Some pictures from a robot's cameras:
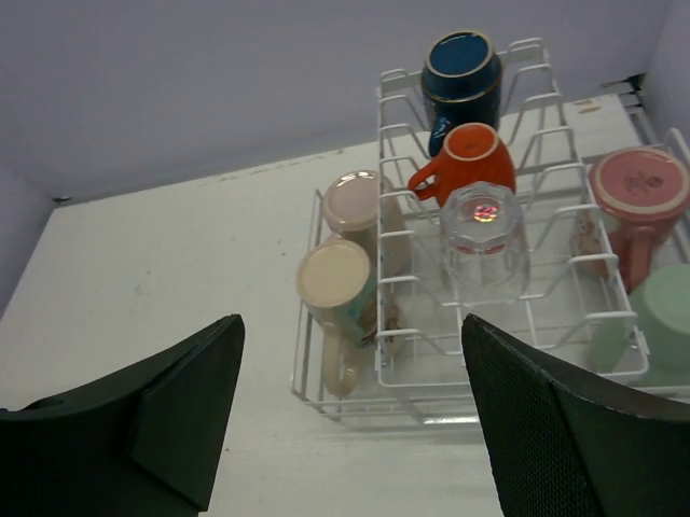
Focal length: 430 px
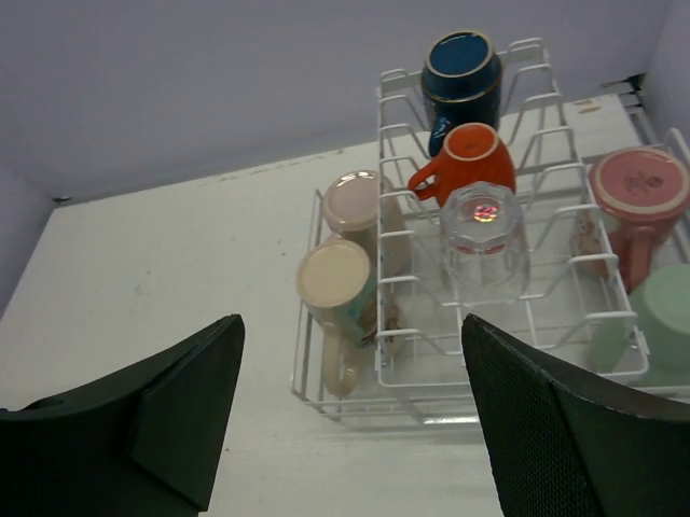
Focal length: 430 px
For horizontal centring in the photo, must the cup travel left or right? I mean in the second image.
Left

